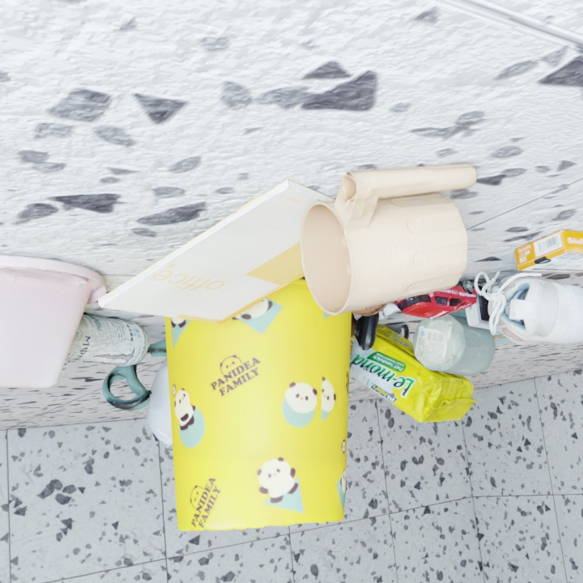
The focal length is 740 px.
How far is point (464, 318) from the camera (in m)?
1.174
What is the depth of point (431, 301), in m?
0.889
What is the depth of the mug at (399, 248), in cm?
55.3
